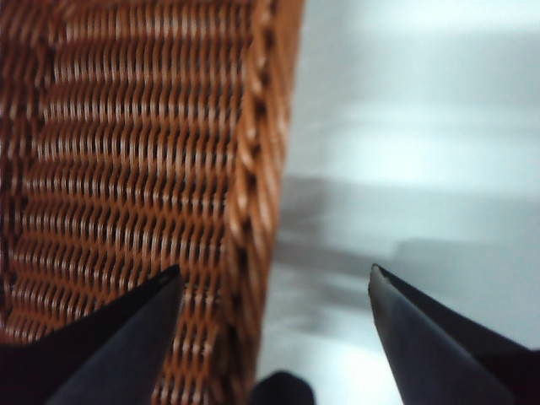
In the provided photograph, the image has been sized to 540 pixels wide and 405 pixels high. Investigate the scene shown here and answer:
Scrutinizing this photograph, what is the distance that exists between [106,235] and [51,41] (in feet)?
0.373

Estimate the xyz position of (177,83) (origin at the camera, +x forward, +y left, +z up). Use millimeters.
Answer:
(190, 49, 59)

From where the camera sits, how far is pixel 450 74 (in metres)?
0.152

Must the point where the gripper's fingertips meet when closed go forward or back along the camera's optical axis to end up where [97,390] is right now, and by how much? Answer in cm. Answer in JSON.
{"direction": "back", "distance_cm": 5.2}

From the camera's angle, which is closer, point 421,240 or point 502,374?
point 502,374

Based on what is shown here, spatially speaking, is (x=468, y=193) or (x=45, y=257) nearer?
(x=468, y=193)

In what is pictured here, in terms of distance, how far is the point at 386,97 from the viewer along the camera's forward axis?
0.523 feet

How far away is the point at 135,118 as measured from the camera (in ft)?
0.640

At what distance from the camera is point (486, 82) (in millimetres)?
147

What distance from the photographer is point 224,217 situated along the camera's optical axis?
17.9cm

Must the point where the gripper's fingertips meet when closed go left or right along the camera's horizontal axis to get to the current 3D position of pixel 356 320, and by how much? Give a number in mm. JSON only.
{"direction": "right", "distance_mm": 33}

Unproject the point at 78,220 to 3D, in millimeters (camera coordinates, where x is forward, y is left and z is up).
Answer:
(199, 104, -10)

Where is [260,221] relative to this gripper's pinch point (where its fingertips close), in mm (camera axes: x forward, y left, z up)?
(2, 6, 19)

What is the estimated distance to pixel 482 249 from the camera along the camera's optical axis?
0.143 metres

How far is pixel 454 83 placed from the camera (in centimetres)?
15.1

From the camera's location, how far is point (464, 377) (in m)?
0.082

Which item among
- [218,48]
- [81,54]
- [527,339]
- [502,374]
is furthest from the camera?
[81,54]

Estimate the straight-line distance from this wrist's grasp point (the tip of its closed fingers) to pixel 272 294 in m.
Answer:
0.040

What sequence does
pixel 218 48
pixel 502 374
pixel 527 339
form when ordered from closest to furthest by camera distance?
1. pixel 502 374
2. pixel 527 339
3. pixel 218 48

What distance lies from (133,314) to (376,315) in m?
0.077

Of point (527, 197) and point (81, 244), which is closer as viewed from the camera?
point (527, 197)

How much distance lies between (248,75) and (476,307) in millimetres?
121

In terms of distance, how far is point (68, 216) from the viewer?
7.88 inches

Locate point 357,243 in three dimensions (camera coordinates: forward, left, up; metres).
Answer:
(0.159, -0.034, -0.018)

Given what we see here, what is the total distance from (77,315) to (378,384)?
0.493 ft

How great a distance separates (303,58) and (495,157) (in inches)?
3.55
